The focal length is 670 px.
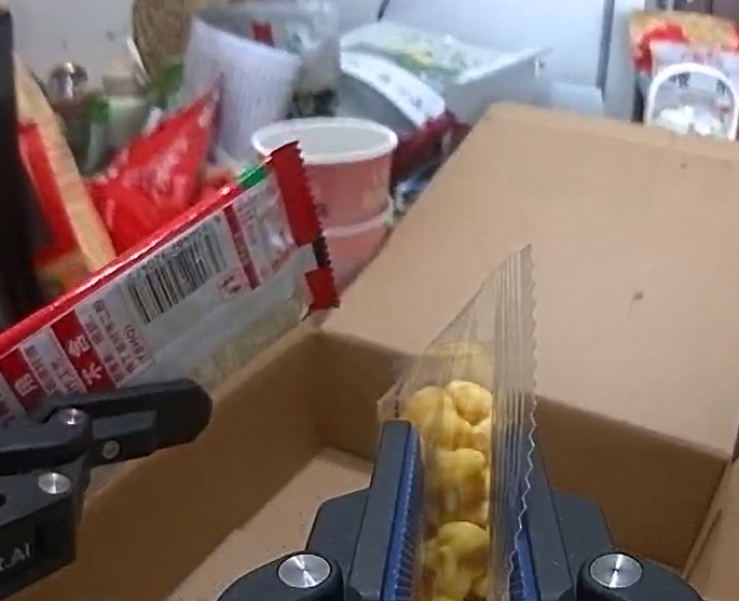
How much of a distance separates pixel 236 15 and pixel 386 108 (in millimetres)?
163

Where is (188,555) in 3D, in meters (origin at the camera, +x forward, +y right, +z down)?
(0.320, -0.097, 0.132)

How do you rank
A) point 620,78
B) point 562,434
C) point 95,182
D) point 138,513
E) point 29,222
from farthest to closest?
point 620,78
point 95,182
point 29,222
point 562,434
point 138,513

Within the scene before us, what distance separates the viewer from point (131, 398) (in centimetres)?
16.2

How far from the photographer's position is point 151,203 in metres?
0.482

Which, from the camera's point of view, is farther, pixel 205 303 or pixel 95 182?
pixel 95 182

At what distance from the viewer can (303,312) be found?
0.689ft

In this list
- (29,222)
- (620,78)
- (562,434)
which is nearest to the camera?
(562,434)

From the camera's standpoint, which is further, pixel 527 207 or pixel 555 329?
pixel 527 207

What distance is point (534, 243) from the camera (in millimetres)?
386

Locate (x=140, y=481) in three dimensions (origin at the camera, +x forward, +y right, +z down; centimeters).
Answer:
(28.0, -10.4, 8.1)

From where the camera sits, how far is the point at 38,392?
0.489 ft

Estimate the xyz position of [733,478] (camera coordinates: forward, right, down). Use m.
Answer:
(0.258, 0.160, 0.083)

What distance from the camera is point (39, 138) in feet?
1.205

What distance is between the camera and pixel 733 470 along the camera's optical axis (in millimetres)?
265

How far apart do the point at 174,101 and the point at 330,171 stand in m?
0.307

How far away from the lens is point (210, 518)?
330mm

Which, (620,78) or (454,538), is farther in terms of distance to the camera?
(620,78)

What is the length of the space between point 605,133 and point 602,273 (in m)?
0.143

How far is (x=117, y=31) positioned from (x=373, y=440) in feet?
1.974

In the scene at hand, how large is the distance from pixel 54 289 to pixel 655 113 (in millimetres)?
536

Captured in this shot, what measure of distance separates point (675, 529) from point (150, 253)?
28.5cm

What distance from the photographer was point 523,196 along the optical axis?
0.416 metres
